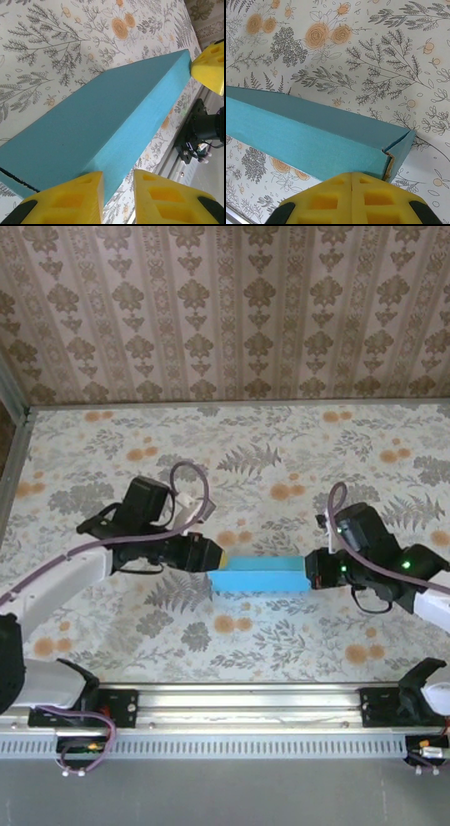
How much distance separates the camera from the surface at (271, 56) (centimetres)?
Somewhere near 31.5 centimeters.

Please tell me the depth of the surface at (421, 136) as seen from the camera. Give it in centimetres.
Roughly 19.8 centimeters from the viewpoint.

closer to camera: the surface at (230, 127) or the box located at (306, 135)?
The box located at (306, 135) is in front.

